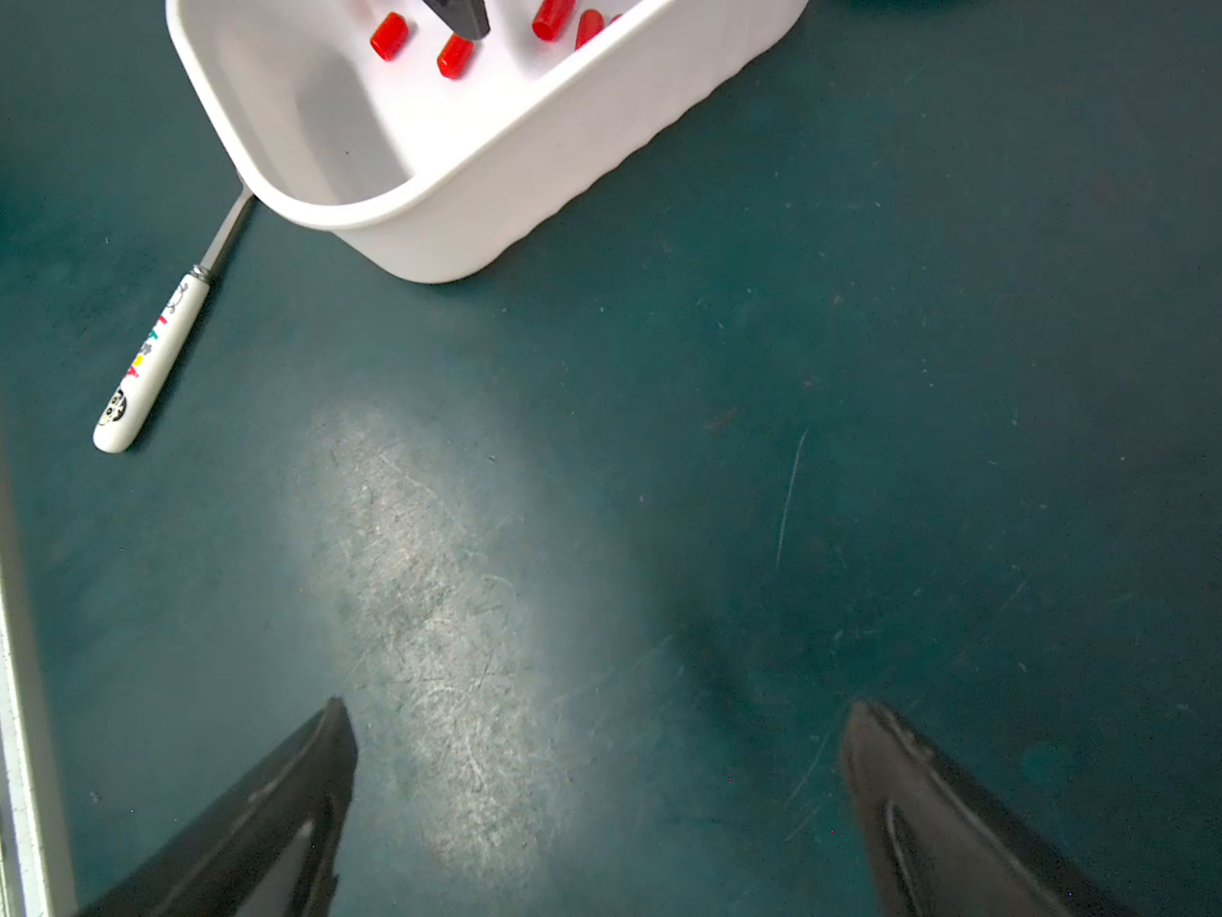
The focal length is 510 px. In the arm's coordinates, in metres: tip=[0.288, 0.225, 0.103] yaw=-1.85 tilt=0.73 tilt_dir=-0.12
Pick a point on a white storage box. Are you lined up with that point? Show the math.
White storage box: pixel (483, 173)
Where the gripper would land if lowered vertically: (627, 670)
Offset right in the image ~ -0.041 m
Offset up in the image ~ 0.149 m
Image right, in the arm's axes = (cos(yaw), sin(yaw)) = (cos(-1.85), sin(-1.85)) = (-0.276, -0.961)
Image up, in the arm's axes = (-sin(yaw), cos(yaw)) = (0.961, -0.276)
Move = offset right * image right + offset up * image up = -0.041 * (-0.276, -0.961) + 0.149 * (0.961, -0.276) = (0.155, -0.002) m
Target = tip + move = (0.288, 0.225) + (0.155, -0.002) = (0.443, 0.223) m
Length of the move = sqrt(0.155**2 + (-0.002)**2) = 0.155 m
Lined up (within 0.02 m)? 0.155 >= 0.02, so no
